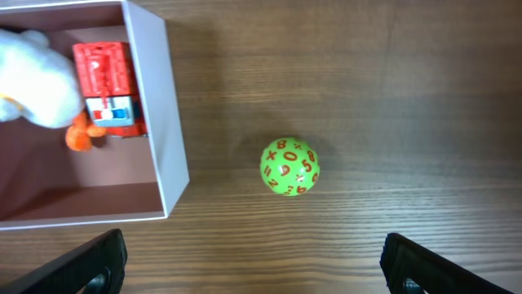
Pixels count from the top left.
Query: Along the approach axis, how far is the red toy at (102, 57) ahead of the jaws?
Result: 16.9 centimeters.
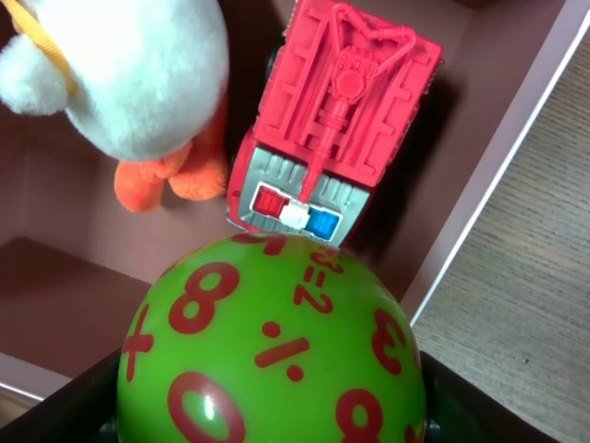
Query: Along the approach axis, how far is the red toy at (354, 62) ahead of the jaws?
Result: 4.7 centimeters.
